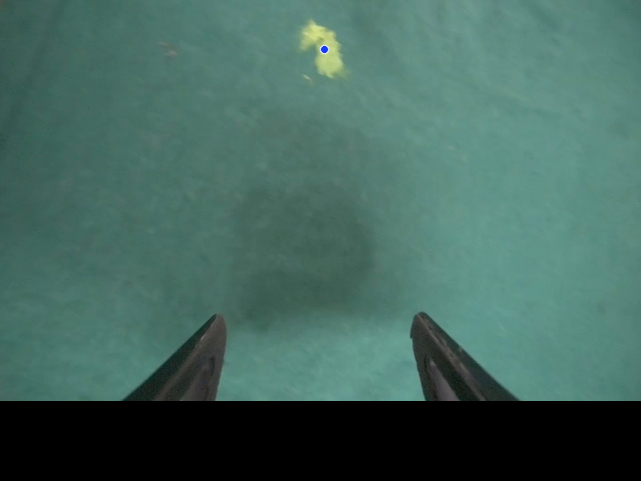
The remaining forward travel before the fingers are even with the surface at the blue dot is 8.3cm.
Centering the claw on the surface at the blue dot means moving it 0.5cm right and 10.1cm up.
